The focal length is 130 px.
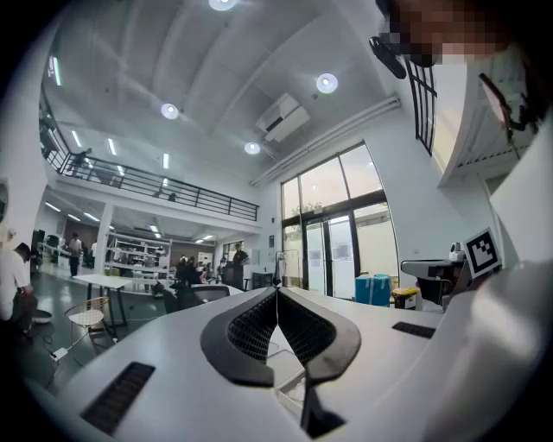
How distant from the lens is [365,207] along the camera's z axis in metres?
2.982

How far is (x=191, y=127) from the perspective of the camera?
4010 mm

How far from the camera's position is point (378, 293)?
1.496 meters

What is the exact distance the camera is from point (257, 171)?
6090 mm

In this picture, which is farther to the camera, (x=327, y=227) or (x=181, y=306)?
(x=327, y=227)

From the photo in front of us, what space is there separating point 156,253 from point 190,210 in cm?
167.2

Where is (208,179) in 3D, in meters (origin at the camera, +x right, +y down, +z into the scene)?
(-2.623, -1.705, 4.682)

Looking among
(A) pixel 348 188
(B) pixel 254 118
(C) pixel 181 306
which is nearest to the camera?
(C) pixel 181 306

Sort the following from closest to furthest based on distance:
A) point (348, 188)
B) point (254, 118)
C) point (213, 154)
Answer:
point (348, 188) < point (254, 118) < point (213, 154)

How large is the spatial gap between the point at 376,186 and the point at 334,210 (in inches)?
49.95

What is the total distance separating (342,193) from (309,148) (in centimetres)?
182.3

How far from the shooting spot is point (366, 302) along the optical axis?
5.184 feet

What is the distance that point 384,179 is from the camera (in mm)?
2522

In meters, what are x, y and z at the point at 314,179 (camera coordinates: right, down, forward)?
(1.333, -1.488, 4.265)

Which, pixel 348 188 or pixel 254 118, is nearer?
pixel 348 188

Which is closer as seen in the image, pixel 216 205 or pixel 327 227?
pixel 327 227

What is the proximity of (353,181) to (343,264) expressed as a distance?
7.538 feet

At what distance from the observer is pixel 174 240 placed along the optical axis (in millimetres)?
6020

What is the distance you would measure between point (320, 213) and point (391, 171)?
87.79 inches

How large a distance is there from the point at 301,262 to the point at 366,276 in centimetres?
238.0

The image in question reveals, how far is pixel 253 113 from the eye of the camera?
3.745 meters

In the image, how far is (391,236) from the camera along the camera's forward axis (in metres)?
2.410

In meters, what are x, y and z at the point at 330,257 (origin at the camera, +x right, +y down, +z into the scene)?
(1.528, 0.985, 3.392)
